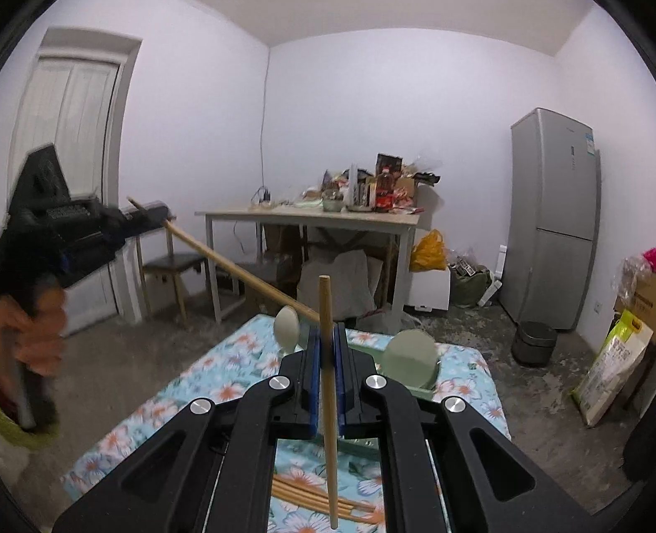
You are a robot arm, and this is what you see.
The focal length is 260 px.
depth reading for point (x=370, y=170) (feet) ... 7
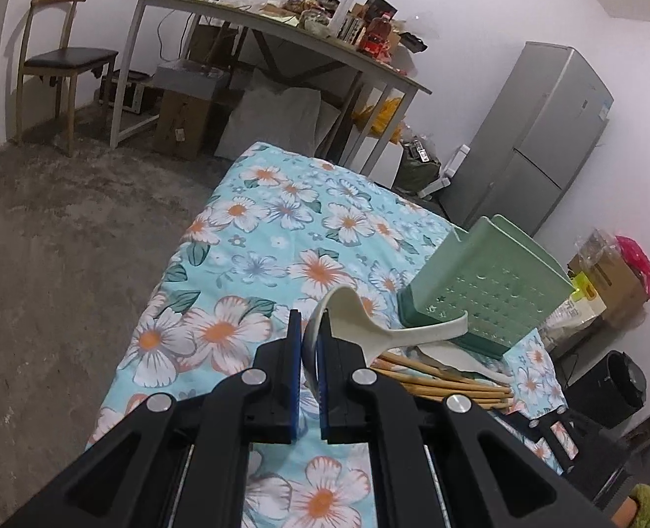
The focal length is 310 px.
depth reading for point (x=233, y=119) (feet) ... 4
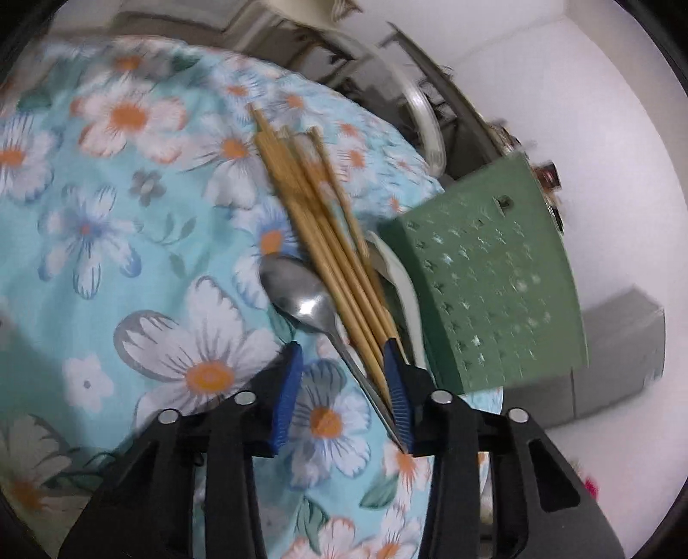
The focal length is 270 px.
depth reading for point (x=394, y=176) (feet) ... 1
